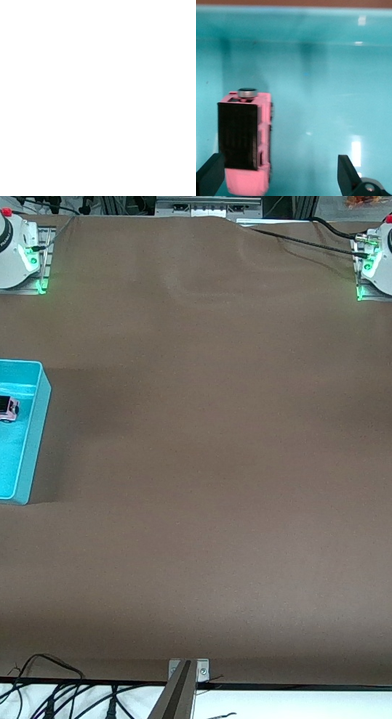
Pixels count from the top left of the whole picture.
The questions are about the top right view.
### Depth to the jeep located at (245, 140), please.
0.163 meters.

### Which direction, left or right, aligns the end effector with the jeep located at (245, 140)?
Left.

